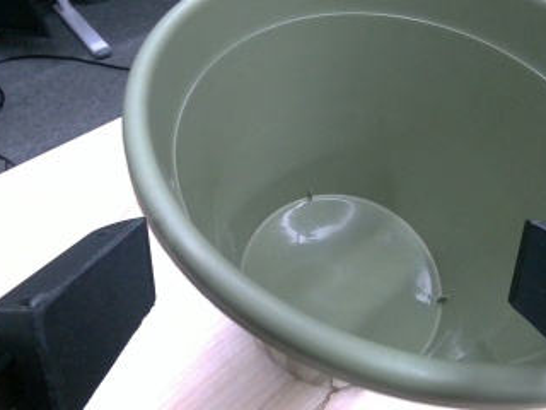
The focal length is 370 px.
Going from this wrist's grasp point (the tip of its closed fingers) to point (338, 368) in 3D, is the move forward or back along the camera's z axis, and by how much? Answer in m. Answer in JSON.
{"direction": "back", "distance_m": 0.022}

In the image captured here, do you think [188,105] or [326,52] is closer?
[188,105]

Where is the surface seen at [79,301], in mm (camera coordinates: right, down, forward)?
(-32, 16, 63)

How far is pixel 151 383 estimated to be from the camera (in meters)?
0.262

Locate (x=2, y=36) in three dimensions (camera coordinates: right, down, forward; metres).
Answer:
(-1.111, -0.694, 1.599)

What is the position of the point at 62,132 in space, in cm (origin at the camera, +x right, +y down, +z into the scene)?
(-71.7, -24.8, 131.1)

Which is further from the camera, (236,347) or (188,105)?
(236,347)

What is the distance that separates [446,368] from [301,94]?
6.13 inches

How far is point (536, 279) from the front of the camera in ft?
0.248

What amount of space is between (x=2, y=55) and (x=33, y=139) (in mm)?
516

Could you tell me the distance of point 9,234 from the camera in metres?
0.328

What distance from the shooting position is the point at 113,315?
7.2 cm

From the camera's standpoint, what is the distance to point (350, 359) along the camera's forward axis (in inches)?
3.53

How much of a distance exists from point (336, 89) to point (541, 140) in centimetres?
10.8

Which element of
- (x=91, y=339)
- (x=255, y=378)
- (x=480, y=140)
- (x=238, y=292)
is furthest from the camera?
(x=255, y=378)

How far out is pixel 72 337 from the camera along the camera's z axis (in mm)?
61

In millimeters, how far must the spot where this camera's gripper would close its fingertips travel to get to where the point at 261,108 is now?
105

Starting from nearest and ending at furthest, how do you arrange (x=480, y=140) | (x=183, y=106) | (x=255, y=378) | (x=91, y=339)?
1. (x=91, y=339)
2. (x=183, y=106)
3. (x=480, y=140)
4. (x=255, y=378)

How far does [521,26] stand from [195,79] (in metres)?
0.160

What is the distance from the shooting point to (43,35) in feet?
4.761

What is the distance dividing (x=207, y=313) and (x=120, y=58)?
1531 mm

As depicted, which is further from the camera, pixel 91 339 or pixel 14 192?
pixel 14 192

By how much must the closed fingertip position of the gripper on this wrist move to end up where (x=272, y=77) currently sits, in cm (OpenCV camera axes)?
(-1.8, -7.4, 8.1)

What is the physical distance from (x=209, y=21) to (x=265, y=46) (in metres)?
0.032

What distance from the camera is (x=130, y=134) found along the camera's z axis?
4.47 inches

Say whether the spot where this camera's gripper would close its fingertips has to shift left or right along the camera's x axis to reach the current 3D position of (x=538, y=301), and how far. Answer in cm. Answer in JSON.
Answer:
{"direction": "right", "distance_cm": 3.9}

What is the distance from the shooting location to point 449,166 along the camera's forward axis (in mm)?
204
